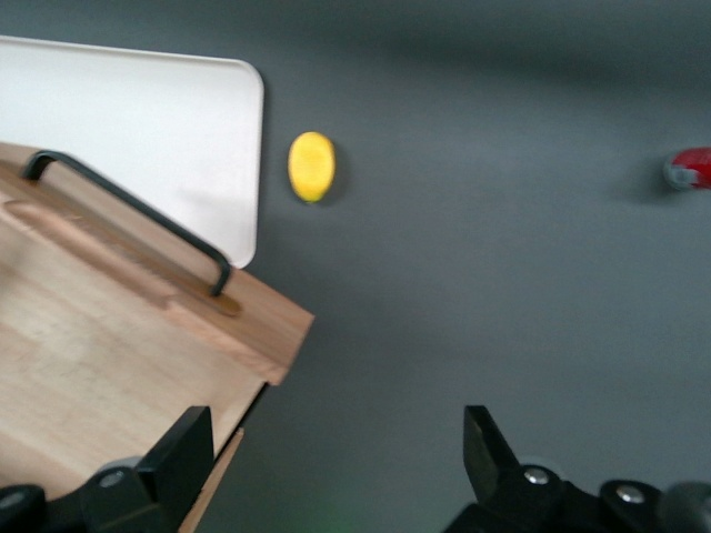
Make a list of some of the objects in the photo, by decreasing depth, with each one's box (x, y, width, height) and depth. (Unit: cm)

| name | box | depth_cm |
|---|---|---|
| white tray | [0, 36, 263, 232] | 55.4 |
| yellow oval object | [288, 132, 48, 71] | 52.1 |
| wooden box | [0, 144, 312, 355] | 39.2 |

